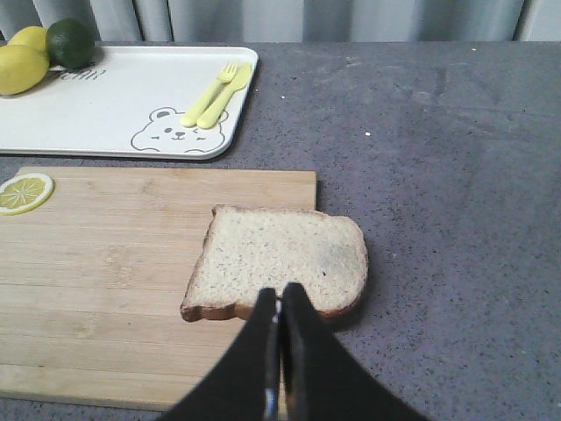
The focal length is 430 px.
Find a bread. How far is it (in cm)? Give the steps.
Position in the image: (256, 249)
Edges: (196, 263), (366, 263)
Apparent size = 366 - 196 = 170 px
Actual size ≈ 13.7 cm
Depth = focal length × actual size / apparent size = 430 × 13.7 / 170 = 34.7 cm
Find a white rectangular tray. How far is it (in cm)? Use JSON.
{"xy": [119, 107], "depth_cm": 58.3}
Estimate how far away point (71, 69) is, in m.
0.66
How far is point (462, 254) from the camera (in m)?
0.38
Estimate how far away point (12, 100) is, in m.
0.60
